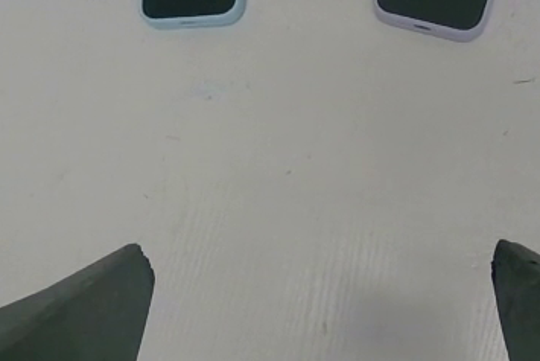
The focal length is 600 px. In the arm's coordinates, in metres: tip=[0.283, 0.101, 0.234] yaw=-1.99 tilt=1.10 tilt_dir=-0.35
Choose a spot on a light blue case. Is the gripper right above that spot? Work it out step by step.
Light blue case: pixel (222, 19)
Where the gripper would land: (379, 291)
Error right in the image ≈ -0.102 m
Error up in the image ≈ 0.185 m
Image right, in the arm's axes = (cos(yaw), sin(yaw)) = (cos(-1.99), sin(-1.99)) = (-0.407, -0.913)
Image up, in the arm's axes = (-sin(yaw), cos(yaw)) = (0.913, -0.407)
Move = error right * image right + error up * image up = -0.102 * (-0.407, -0.913) + 0.185 * (0.913, -0.407) = (0.210, 0.018) m
Goal = tip + move = (0.283, 0.101) + (0.210, 0.018) = (0.493, 0.119) m
Distance to move = sqrt(0.210^2 + 0.018^2) = 0.211 m
Lined up (within 0.02 m)? 0.211 >= 0.02, so no
